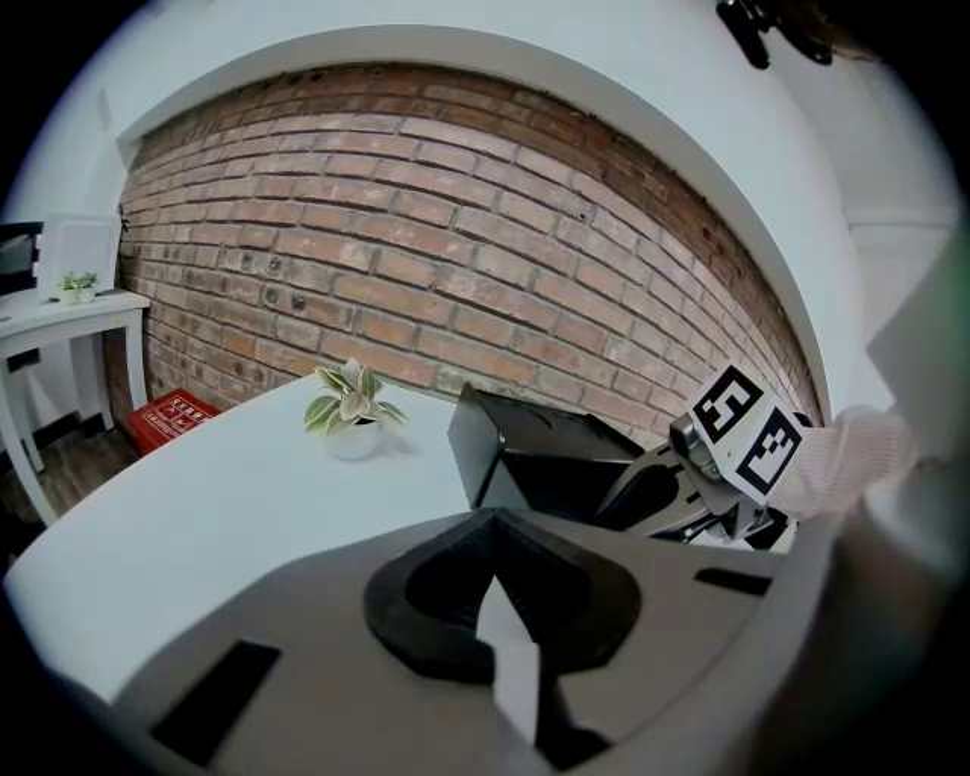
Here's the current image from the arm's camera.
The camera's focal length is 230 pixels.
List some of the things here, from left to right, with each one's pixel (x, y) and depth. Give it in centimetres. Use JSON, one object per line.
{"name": "potted plant", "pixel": [350, 420], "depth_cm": 16.7}
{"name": "black box", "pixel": [510, 452], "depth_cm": 18.4}

